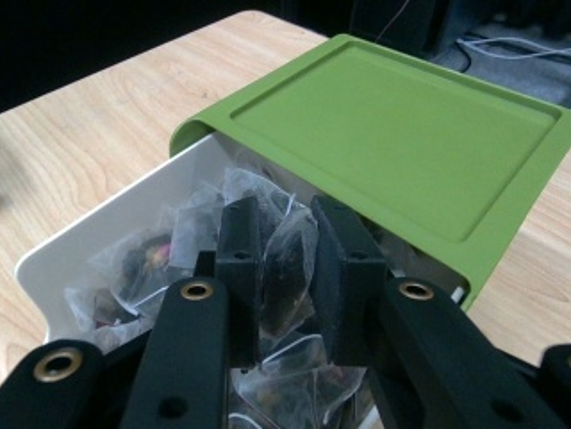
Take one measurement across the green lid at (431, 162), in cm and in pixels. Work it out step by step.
True size: about 13.7 cm
Edges: (264, 76), (526, 211)
Apparent size = sqrt((526 - 264)^2 + (211 - 76)^2) = 295 px
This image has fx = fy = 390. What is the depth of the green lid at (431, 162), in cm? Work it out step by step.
Depth = focal length * true size / apparent size = 390 * 13.7 / 295 = 18.1 cm
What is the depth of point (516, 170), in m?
0.157
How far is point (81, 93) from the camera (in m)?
0.452
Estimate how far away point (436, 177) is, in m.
0.158
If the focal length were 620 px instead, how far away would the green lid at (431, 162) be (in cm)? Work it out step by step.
Depth = focal length * true size / apparent size = 620 * 13.7 / 295 = 28.8 cm
